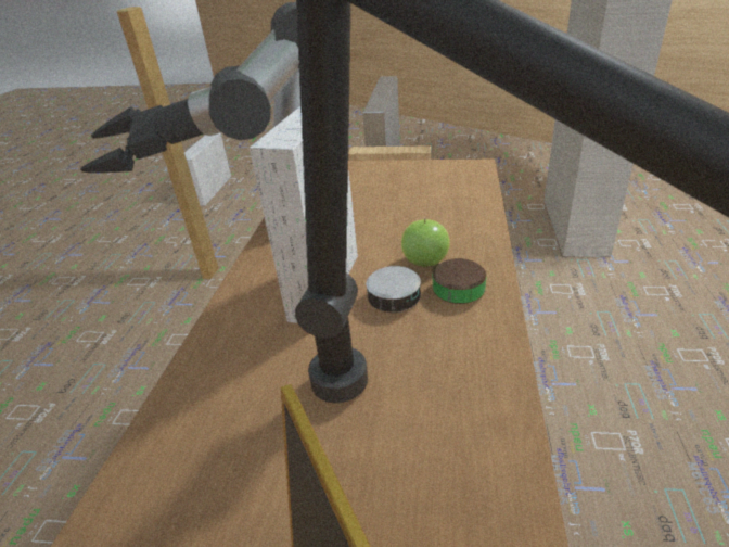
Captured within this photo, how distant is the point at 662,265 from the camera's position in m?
1.98

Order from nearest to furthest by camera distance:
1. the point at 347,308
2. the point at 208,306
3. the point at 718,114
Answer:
the point at 718,114, the point at 347,308, the point at 208,306

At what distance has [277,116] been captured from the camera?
36.15 inches

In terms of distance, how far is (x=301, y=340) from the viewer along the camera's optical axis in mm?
729

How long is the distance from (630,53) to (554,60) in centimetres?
167.1

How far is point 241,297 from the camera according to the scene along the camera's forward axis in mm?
828

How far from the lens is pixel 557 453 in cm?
131.6

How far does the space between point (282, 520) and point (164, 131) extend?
24.81 inches

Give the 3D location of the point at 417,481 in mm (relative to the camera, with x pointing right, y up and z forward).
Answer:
(56, -221, 526)

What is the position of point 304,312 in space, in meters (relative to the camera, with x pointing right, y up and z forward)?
(-0.066, -0.043, 0.553)

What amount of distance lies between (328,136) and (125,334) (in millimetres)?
1726

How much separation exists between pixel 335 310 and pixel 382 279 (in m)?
0.25

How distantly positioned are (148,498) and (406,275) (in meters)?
0.45

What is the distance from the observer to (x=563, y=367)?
61.72 inches

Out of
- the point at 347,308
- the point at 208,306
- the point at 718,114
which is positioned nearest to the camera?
the point at 718,114

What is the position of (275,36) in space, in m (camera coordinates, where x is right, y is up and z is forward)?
(-0.146, 0.389, 0.823)

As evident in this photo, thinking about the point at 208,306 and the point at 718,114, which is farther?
the point at 208,306

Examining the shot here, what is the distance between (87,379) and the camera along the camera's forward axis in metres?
1.72

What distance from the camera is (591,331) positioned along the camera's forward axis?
66.63 inches

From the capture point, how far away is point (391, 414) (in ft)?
1.98

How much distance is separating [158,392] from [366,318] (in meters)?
0.30
